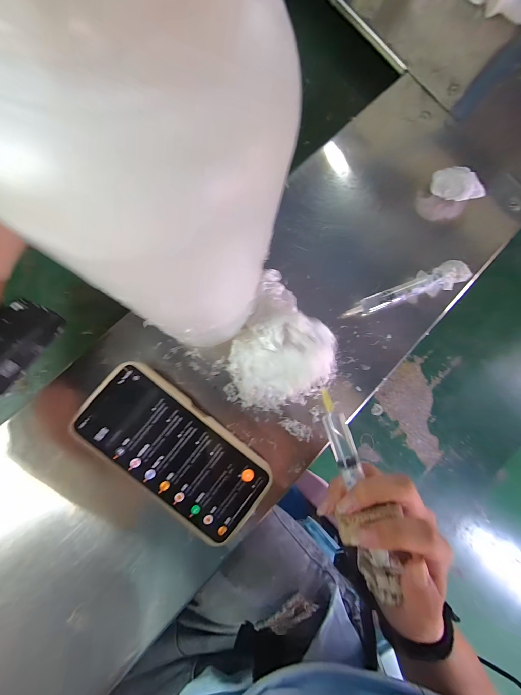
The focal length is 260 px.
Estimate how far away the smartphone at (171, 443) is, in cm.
23.1
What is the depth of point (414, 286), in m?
0.265
